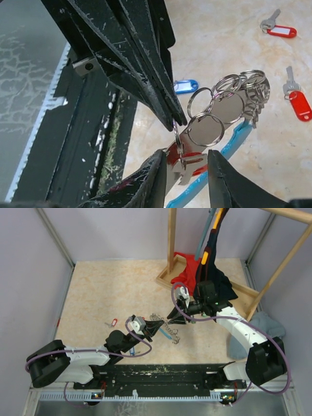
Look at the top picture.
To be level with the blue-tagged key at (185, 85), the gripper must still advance 22.2 cm.
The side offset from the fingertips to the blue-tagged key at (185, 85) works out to 1.0 cm to the left.
